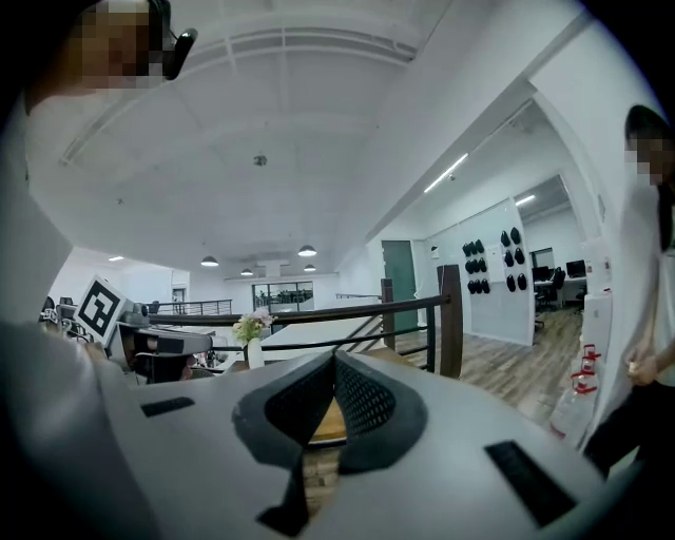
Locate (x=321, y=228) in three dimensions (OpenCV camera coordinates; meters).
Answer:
(-0.528, -1.495, 5.143)

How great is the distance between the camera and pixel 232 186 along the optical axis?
8.982 feet

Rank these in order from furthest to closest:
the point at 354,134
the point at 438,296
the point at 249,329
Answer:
the point at 354,134 → the point at 438,296 → the point at 249,329

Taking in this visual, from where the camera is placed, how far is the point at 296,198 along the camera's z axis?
11.771 feet

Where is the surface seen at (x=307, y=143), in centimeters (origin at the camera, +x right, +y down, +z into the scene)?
(-49.0, -214.5, 218.2)

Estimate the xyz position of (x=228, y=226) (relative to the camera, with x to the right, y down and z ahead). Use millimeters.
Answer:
(-3230, -1402, 4085)

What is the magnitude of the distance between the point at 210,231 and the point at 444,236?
6512 mm

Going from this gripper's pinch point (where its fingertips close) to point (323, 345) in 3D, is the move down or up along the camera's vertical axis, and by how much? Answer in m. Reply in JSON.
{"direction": "down", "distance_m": 0.438}

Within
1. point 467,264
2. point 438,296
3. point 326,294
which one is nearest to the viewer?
point 438,296

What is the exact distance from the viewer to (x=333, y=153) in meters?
2.455

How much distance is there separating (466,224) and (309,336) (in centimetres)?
367.3

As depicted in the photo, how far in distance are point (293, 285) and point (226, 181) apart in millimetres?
5602

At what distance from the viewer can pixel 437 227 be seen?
3.434 m

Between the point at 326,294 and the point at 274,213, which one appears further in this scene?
the point at 326,294

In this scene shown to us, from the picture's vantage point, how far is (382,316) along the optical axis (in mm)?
2653

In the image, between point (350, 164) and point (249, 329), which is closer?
point (249, 329)

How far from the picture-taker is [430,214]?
3.561 meters

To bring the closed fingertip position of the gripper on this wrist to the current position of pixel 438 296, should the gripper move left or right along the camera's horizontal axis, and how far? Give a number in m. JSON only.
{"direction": "right", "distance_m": 0.857}

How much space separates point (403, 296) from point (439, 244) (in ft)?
5.207

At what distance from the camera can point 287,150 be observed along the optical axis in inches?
88.56

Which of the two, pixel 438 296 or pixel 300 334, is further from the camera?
pixel 300 334

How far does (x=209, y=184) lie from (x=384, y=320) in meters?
4.332

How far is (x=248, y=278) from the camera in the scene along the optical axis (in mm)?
7291

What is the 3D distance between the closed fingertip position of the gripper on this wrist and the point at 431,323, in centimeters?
134.2

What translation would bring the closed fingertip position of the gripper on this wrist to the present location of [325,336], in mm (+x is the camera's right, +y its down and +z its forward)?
(-177, 954, 2298)

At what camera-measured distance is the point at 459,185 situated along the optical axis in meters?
2.551

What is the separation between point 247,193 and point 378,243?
129.55 inches
